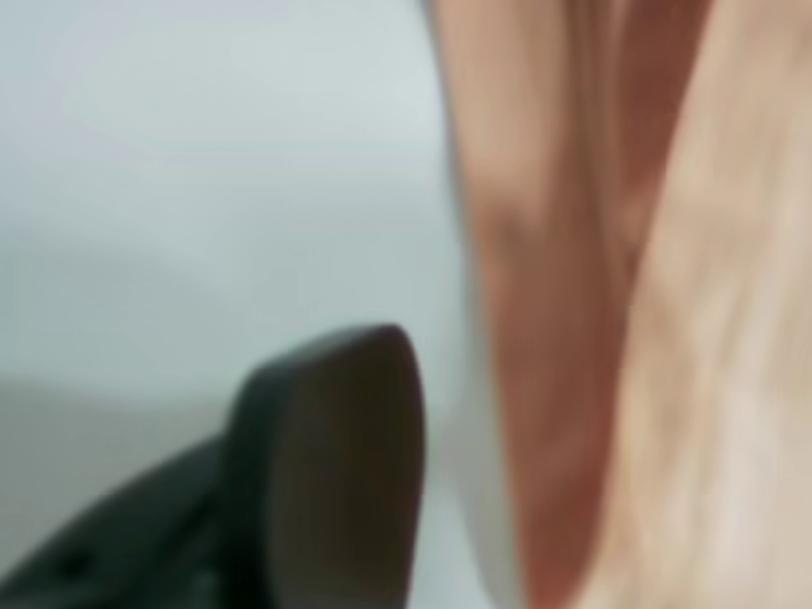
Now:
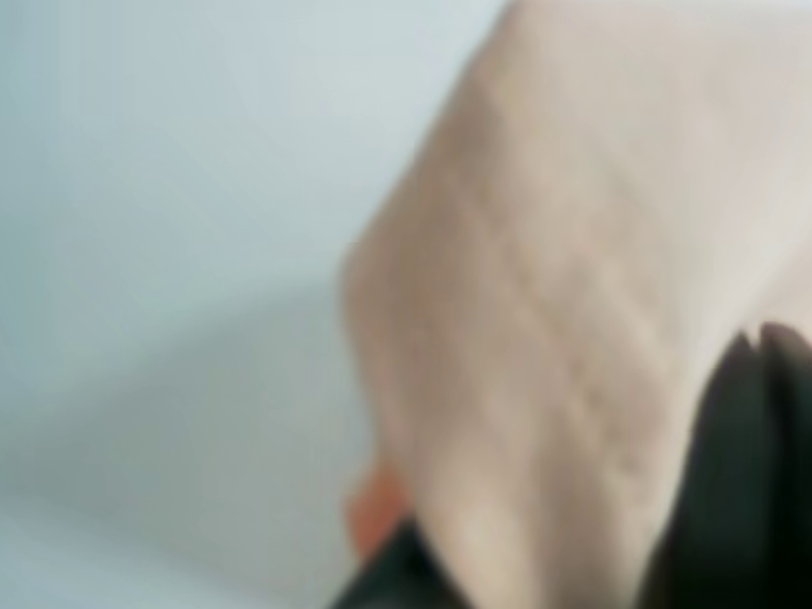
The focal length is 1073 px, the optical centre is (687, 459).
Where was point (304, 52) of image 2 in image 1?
out of view
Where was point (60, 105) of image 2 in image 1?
out of view
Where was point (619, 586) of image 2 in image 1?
moved
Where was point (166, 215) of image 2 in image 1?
out of view
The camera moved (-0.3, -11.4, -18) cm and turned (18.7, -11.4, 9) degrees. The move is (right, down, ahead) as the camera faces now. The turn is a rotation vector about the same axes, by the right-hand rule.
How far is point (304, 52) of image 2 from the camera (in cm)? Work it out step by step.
In image 1: out of view, so can't triangulate
Depth by eye ~ 44.1 cm
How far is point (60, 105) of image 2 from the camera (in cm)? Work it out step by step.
In image 1: out of view, so can't triangulate
Depth by eye ~ 42.5 cm
